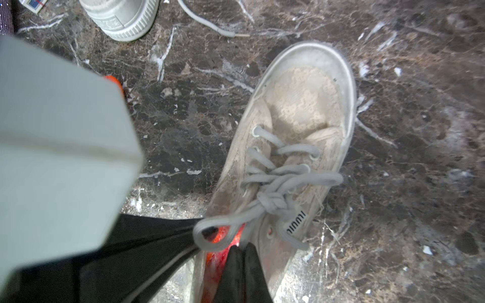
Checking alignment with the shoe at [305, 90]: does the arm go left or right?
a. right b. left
a.

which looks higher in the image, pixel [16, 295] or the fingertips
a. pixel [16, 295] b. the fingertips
b.

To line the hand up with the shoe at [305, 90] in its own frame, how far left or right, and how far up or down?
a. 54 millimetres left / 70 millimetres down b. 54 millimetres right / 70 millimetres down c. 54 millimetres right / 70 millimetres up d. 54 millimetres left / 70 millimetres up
c.

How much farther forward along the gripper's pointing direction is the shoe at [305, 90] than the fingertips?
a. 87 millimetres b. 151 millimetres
a.

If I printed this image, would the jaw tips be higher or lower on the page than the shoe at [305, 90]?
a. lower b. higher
a.

